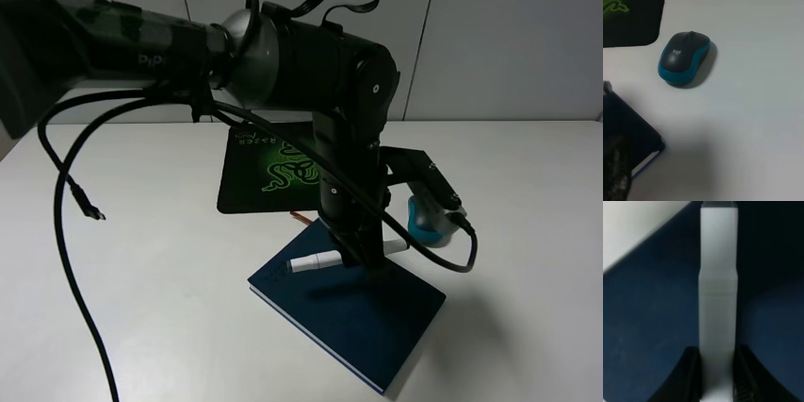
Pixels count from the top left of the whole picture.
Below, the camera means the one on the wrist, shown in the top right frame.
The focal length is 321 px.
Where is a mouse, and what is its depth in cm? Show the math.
Position in the image: (684, 58)
Endpoints: (667, 82), (697, 32)
Size in pixels = sqrt((697 - 667)^2 + (82 - 32)^2) = 58 px
Physical size: about 8.4 cm
Depth = focal length * physical size / size in pixels = 321 * 8.4 / 58 = 46.5 cm
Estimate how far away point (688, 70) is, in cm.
43.1
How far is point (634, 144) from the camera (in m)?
0.39
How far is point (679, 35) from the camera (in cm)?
45.9
